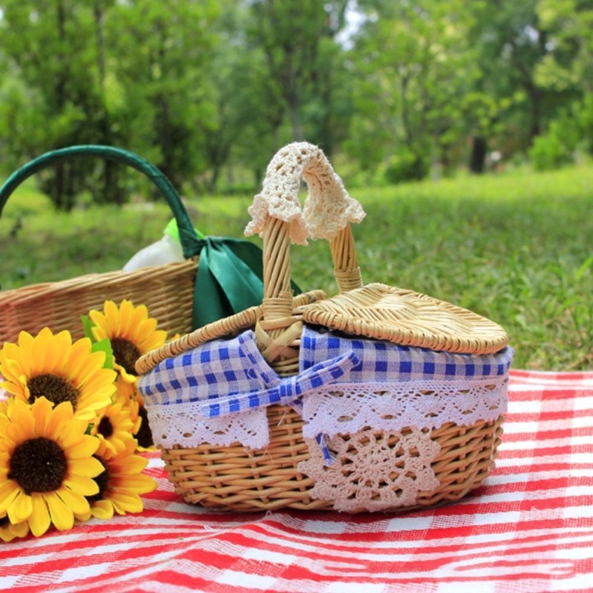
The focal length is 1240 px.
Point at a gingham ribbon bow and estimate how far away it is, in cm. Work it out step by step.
Position in the image: (283, 388)
Opposite edges: (202, 414), (359, 361)
Span in pixels = √((359 - 202)² + (414 - 361)²) = 166 px
Physical span ≈ 11.4 cm
Distance = focal length · physical span / span in pixels = 1240 · 11.4 / 166 = 85.2 cm
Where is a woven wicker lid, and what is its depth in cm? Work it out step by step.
Position in the image: (408, 321)
Opposite edges: (306, 306), (507, 337)
Span in pixels = √((507 - 306)² + (337 - 306)²) = 203 px
Physical span ≈ 14.7 cm
Distance = focal length · physical span / span in pixels = 1240 · 14.7 / 203 = 89.8 cm
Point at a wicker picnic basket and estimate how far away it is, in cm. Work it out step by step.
Position in the image: (347, 324)
Opposite edges: (267, 172), (379, 507)
Span in pixels = √((379 - 267)² + (507 - 172)²) = 353 px
Physical span ≈ 25.2 cm
Distance = focal length · physical span / span in pixels = 1240 · 25.2 / 353 = 88.5 cm
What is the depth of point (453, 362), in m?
0.874
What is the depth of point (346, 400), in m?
0.861
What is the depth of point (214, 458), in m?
0.896
